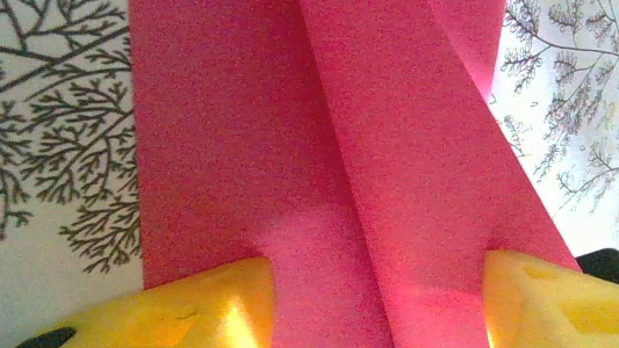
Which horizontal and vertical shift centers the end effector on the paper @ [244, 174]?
Left 1.0 inches; up 1.0 inches
